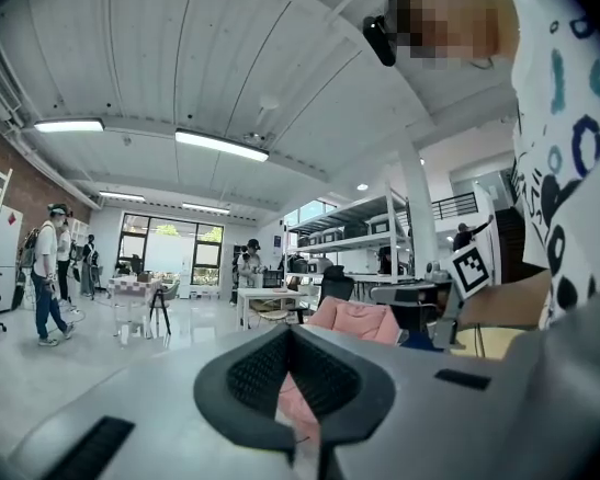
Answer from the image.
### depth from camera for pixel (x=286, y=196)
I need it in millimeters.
About 4188 mm

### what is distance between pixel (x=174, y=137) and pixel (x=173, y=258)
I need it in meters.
About 3.71 m

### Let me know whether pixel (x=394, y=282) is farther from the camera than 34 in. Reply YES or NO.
YES

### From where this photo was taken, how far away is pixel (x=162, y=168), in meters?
About 2.50 m

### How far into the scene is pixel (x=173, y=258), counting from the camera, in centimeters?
About 406 cm

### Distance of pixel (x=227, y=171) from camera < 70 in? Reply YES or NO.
NO

